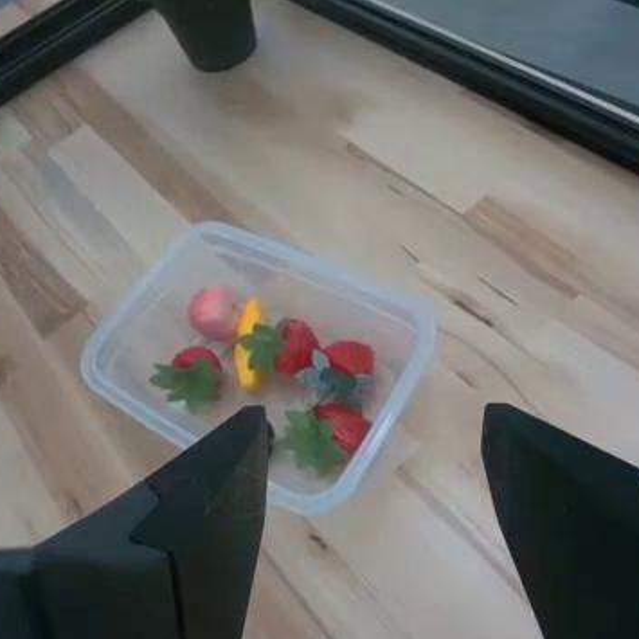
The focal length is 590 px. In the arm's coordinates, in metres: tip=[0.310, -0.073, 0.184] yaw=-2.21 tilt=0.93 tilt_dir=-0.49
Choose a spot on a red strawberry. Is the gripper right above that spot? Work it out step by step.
Red strawberry: at (348, 431)
Spot straight below the gripper: (420, 584)
Gap right in the image ~ -0.030 m
Gap up in the image ~ 0.069 m
Image right, in the arm's axes = (cos(yaw), sin(yaw)) = (cos(-2.21), sin(-2.21)) = (-0.597, -0.803)
Image up, in the arm's axes = (-sin(yaw), cos(yaw)) = (0.803, -0.597)
Move = gap right * image right + gap up * image up = -0.030 * (-0.597, -0.803) + 0.069 * (0.803, -0.597) = (0.073, -0.017) m
Target = tip + move = (0.310, -0.073) + (0.073, -0.017) = (0.383, -0.090) m
Length of the move = sqrt(0.073**2 + (-0.017)**2) = 0.075 m
Lined up (within 0.02 m)? 0.075 >= 0.02, so no
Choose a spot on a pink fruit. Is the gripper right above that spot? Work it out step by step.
Pink fruit: at (213, 312)
Spot straight below the gripper: (420, 584)
Gap right in the image ~ -0.109 m
Gap up in the image ~ 0.148 m
Image right, in the arm's axes = (cos(yaw), sin(yaw)) = (cos(-2.21), sin(-2.21)) = (-0.597, -0.803)
Image up, in the arm's axes = (-sin(yaw), cos(yaw)) = (0.803, -0.597)
Move = gap right * image right + gap up * image up = -0.109 * (-0.597, -0.803) + 0.148 * (0.803, -0.597) = (0.184, -0.001) m
Target = tip + move = (0.310, -0.073) + (0.184, -0.001) = (0.494, -0.074) m
Length of the move = sqrt(0.184**2 + (-0.001)**2) = 0.184 m
Lined up (within 0.02 m)? 0.184 >= 0.02, so no
